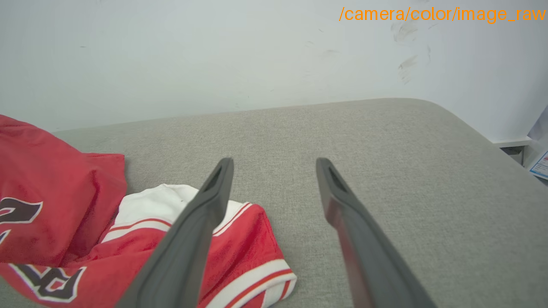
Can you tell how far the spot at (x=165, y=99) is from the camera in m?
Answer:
Approximately 0.607 metres.
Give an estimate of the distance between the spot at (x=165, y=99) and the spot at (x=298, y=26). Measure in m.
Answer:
Approximately 0.420 metres.
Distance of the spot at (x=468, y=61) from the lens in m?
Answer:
Approximately 0.528 metres.
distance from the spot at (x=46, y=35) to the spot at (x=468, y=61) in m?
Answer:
Approximately 1.108 metres.
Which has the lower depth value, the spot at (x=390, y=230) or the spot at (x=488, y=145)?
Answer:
The spot at (x=390, y=230).
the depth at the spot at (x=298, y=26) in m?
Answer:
Approximately 0.495 metres.
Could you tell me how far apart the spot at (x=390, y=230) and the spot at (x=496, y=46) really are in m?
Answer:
Approximately 0.645 metres.
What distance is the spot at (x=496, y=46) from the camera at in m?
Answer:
Approximately 0.503 metres.
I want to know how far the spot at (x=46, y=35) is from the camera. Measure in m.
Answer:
Approximately 0.504 metres.
